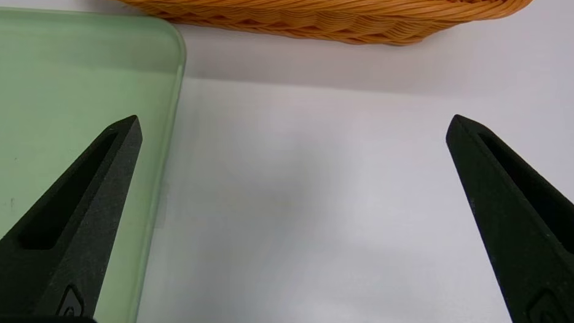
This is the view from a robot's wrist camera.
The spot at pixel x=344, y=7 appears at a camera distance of 8.8 in.
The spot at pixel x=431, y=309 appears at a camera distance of 10.1 in.
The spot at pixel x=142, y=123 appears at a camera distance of 11.4 in.
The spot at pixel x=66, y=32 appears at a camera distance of 12.2 in.
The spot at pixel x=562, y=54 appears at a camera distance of 12.3 in.
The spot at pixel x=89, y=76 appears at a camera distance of 11.8 in.
